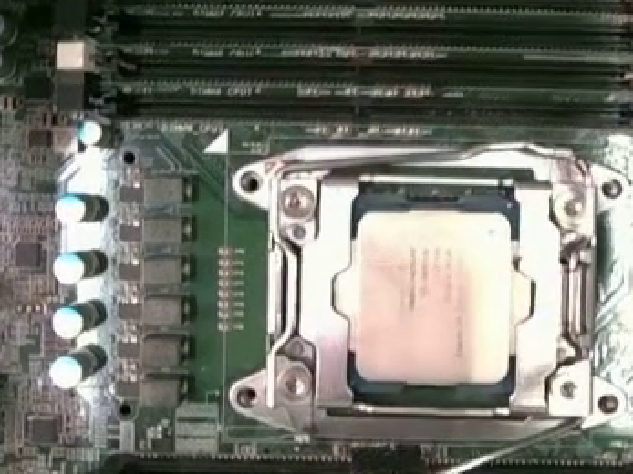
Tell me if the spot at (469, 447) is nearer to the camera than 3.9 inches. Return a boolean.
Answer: false
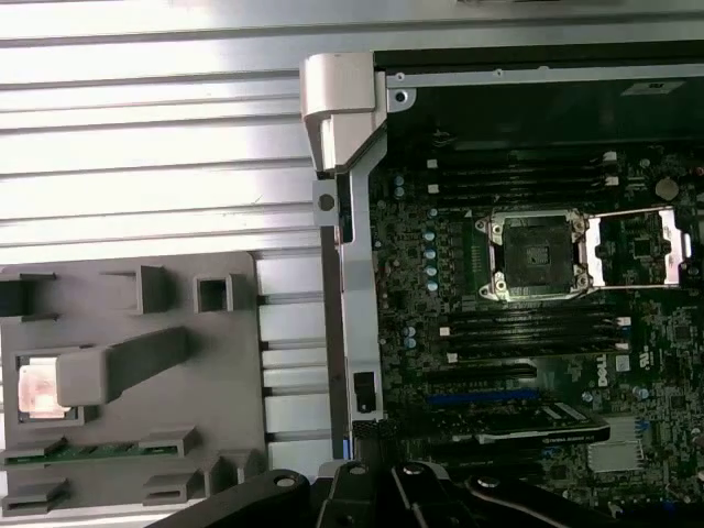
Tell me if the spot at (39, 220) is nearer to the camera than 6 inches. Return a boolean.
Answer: false
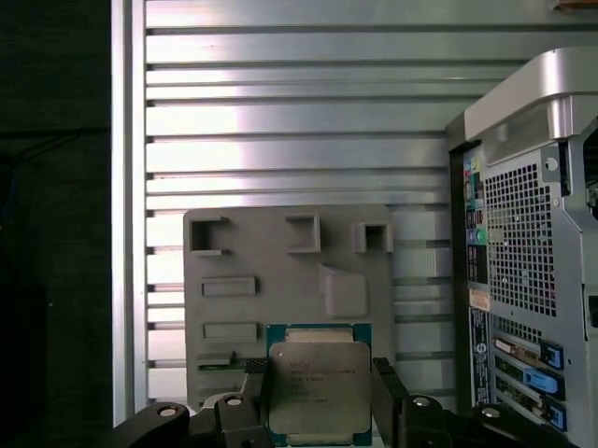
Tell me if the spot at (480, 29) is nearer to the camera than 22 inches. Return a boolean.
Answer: true
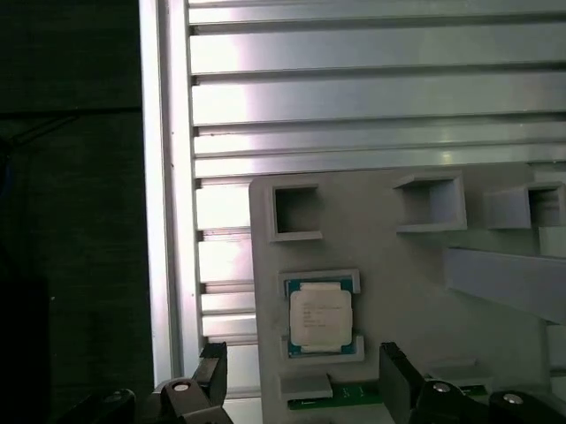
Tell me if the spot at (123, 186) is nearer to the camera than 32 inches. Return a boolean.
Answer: false
